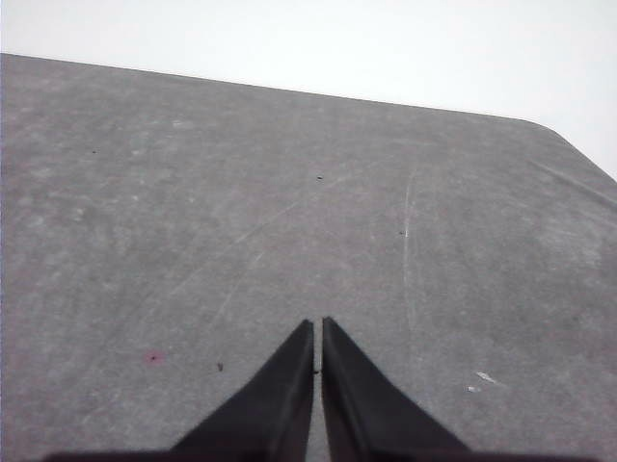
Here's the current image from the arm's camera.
* **the whitish fleck at pixel column 488, row 379 depth value:** 10.3 in
* **the spot at pixel column 191, row 58 observed depth:** 26.4 in
* **nearer the camera, the spot at pixel column 234, row 60 or the spot at pixel column 396, row 396:** The spot at pixel column 396, row 396
* **the spot at pixel column 321, row 48 z distance from camera:** 26.1 in
* **the spot at pixel column 100, row 384 depth from viewpoint:** 8.9 in
* **straight-line distance the whitish fleck at pixel column 488, row 379 to the spot at pixel column 254, row 270:** 6.6 in
